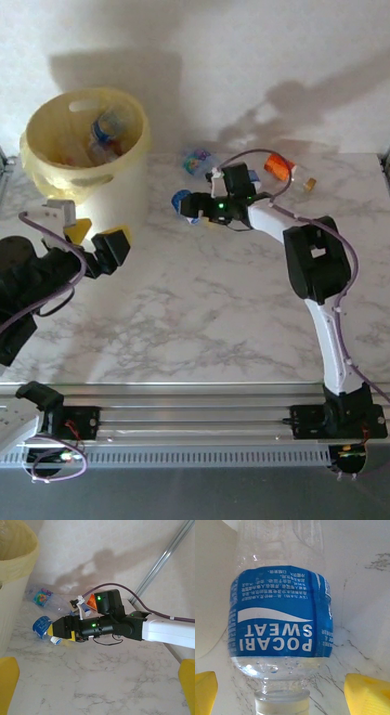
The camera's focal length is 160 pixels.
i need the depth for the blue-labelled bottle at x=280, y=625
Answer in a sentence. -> The blue-labelled bottle at x=280, y=625 appears at a camera distance of 7.2 cm.
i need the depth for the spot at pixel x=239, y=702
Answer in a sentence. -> The spot at pixel x=239, y=702 appears at a camera distance of 15.9 cm.
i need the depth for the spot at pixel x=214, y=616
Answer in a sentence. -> The spot at pixel x=214, y=616 appears at a camera distance of 17.3 cm.
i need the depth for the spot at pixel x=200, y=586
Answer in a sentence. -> The spot at pixel x=200, y=586 appears at a camera distance of 15.2 cm.
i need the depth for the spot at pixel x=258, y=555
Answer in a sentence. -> The spot at pixel x=258, y=555 appears at a camera distance of 18.2 cm.
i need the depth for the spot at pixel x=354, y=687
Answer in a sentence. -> The spot at pixel x=354, y=687 appears at a camera distance of 8.4 cm.
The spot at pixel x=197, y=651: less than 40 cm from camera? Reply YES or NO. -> YES
